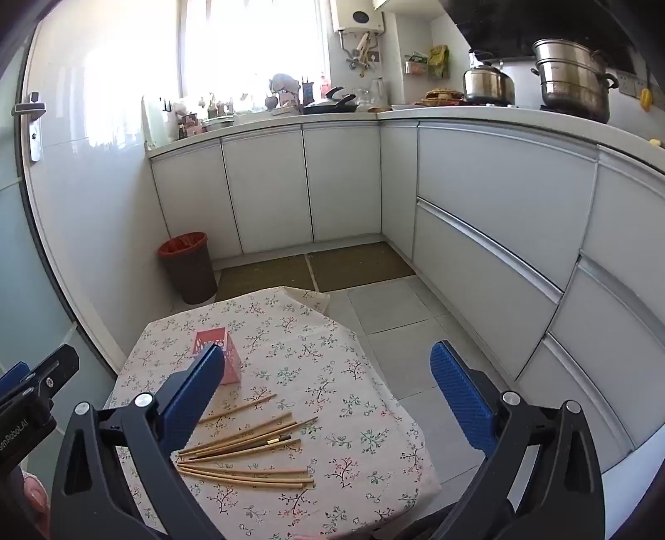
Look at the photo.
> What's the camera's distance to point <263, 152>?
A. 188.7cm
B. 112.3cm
B
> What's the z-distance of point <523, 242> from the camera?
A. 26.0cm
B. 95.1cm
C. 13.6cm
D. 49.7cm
D
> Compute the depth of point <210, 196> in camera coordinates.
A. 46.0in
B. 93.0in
A
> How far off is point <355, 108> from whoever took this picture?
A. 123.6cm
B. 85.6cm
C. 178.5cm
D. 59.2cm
A
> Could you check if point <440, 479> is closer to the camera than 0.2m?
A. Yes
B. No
B
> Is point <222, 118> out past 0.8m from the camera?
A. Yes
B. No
A
